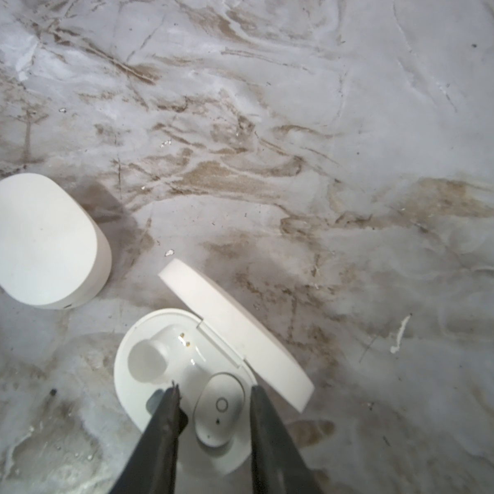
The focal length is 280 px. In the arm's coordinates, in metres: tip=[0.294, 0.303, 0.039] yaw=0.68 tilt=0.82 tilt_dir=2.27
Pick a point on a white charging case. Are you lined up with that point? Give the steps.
White charging case: pixel (39, 242)
Spot straight below the gripper: (211, 401)
Error right in the picture ≈ -0.068 m
Error up in the picture ≈ 0.054 m
Picture right, in the arm's axes = (cos(yaw), sin(yaw)) = (cos(0.68), sin(0.68)) = (0.778, 0.629)
Picture up, in the arm's axes = (-sin(yaw), cos(yaw)) = (-0.629, 0.778)
Move = error right × picture right + error up × picture up = -0.068 × (0.778, 0.629) + 0.054 × (-0.629, 0.778) = (-0.087, -0.001) m
New position = tip + move = (0.294, 0.303) + (-0.087, -0.001) = (0.207, 0.302) m
Distance to move = √((-0.087)² + (-0.001)²) = 0.087 m
Lined up (within 0.02 m)? 0.087 ≥ 0.02, so no
